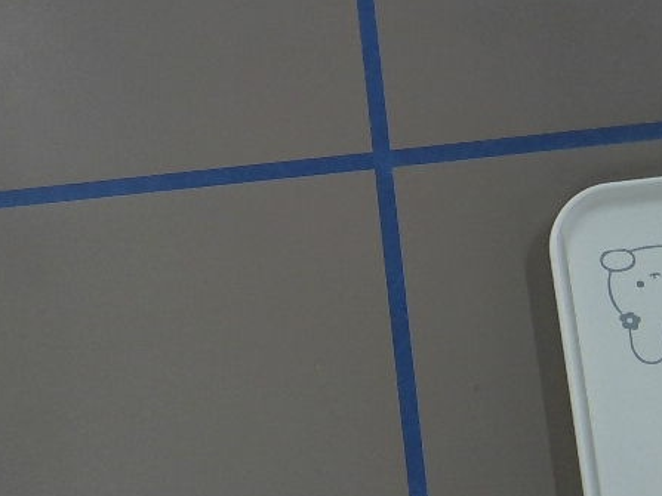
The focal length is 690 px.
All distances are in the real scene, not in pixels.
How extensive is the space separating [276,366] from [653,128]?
249 mm

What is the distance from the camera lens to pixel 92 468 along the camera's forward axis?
1.255 ft

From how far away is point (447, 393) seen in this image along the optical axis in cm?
38.0

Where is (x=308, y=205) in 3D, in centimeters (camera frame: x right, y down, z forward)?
(-1.3, -2.4, 39.0)

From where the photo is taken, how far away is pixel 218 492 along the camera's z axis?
38.0 centimetres

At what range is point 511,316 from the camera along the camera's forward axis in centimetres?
38.1

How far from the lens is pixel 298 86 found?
1.296 feet

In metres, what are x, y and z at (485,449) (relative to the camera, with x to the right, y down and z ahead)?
(0.083, 0.109, 0.377)

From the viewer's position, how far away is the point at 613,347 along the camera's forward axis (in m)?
0.38

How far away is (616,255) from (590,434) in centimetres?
9.8

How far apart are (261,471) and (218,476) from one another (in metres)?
0.02

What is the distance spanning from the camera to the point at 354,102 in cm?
39.3

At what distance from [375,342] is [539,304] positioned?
0.09 metres

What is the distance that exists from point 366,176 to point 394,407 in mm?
129

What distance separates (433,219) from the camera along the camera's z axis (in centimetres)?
38.7

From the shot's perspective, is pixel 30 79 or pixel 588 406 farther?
pixel 30 79

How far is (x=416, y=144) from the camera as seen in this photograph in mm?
390

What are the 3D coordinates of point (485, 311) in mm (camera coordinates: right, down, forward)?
(85, 35, 382)

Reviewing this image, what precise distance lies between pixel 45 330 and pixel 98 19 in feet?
0.60
